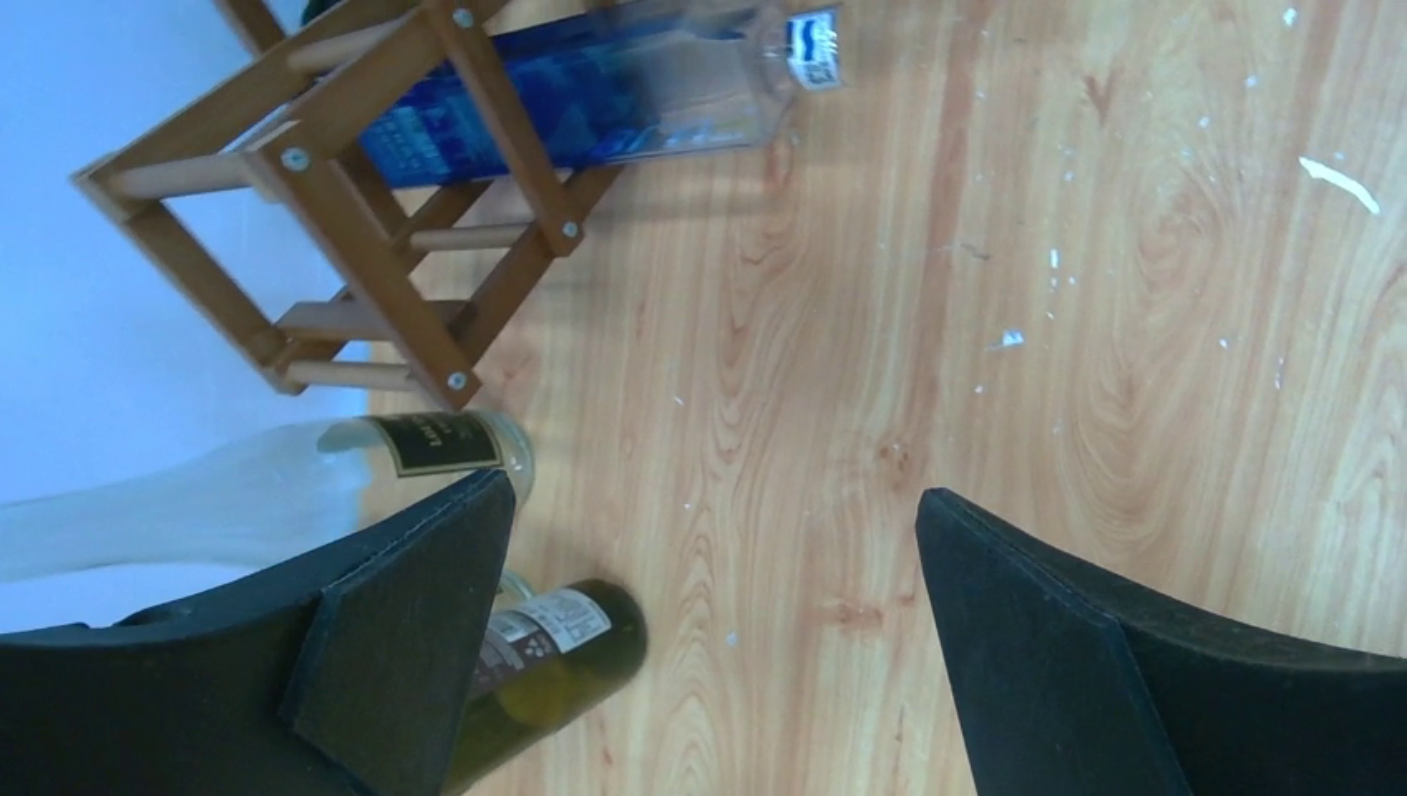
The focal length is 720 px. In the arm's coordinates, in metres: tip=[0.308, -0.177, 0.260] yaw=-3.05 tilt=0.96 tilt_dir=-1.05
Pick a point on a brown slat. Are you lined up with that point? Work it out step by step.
Brown slat: at (467, 42)
Going straight down, the gripper lands at: (968, 432)
Offset right in the picture ≈ -0.175 m
Offset up in the picture ≈ 0.166 m
Picture right, in the arm's axes = (cos(yaw), sin(yaw)) = (cos(-3.05), sin(-3.05)) = (-0.996, -0.091)
Picture up, in the arm's axes = (-sin(yaw), cos(yaw)) = (0.091, -0.996)
Move = offset right · picture right + offset up · picture up = -0.175 · (-0.996, -0.091) + 0.166 · (0.091, -0.996) = (0.189, -0.149) m
New position = tip + move = (0.308, -0.177) + (0.189, -0.149) = (0.497, -0.326) m
Length of the move = √(0.189² + (-0.149)²) = 0.241 m
Lined up (within 0.02 m)? 0.241 ≥ 0.02, so no
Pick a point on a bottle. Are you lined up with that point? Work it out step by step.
Bottle: at (564, 642)
Going straight down, the gripper lands at: (968, 432)
Offset right in the picture ≈ -0.192 m
Offset up in the picture ≈ -0.121 m
Picture right, in the arm's axes = (cos(yaw), sin(yaw)) = (cos(-3.05), sin(-3.05)) = (-0.996, -0.091)
Picture up, in the arm's axes = (-sin(yaw), cos(yaw)) = (0.091, -0.996)
Move = offset right · picture right + offset up · picture up = -0.192 · (-0.996, -0.091) + (-0.121) · (0.091, -0.996) = (0.180, 0.138) m
New position = tip + move = (0.308, -0.177) + (0.180, 0.138) = (0.488, -0.039) m
Length of the move = √(0.180² + 0.138²) = 0.227 m
Lined up (within 0.02 m)? 0.227 ≥ 0.02, so no
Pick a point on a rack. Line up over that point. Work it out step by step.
Rack: at (379, 244)
Going straight down, the gripper lands at: (968, 432)
Offset right in the picture ≈ -0.168 m
Offset up in the picture ≈ 0.072 m
Picture right, in the arm's axes = (cos(yaw), sin(yaw)) = (cos(-3.05), sin(-3.05)) = (-0.996, -0.091)
Picture up, in the arm's axes = (-sin(yaw), cos(yaw)) = (0.091, -0.996)
Move = offset right · picture right + offset up · picture up = -0.168 · (-0.996, -0.091) + 0.072 · (0.091, -0.996) = (0.174, -0.056) m
New position = tip + move = (0.308, -0.177) + (0.174, -0.056) = (0.482, -0.233) m
Length of the move = √(0.174² + (-0.056)²) = 0.183 m
Lined up to begin with (within 0.02 m)? 0.183 ≥ 0.02, so no
